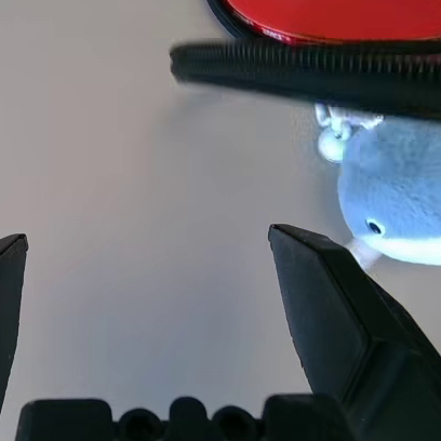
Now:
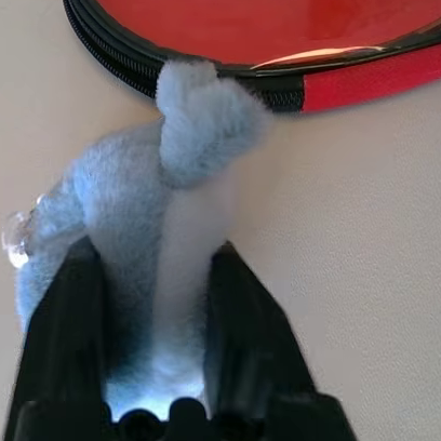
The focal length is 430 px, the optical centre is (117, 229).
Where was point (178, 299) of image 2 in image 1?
out of view
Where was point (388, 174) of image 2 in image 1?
out of view
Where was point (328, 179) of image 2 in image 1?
out of view
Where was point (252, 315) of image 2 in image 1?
on the gripper
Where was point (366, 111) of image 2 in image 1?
out of view
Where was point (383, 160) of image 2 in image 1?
out of view
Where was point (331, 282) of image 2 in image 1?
out of view
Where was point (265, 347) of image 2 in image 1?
on the gripper
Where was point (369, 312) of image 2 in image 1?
out of view
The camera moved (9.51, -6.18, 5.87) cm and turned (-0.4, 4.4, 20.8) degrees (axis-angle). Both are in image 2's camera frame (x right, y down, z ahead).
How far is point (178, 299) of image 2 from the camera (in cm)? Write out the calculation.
Same point in image 1: out of view, so can't triangulate
Depth ≈ 10.4 cm
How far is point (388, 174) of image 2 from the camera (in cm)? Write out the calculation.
Same point in image 1: out of view, so can't triangulate
Depth ≈ 14.8 cm
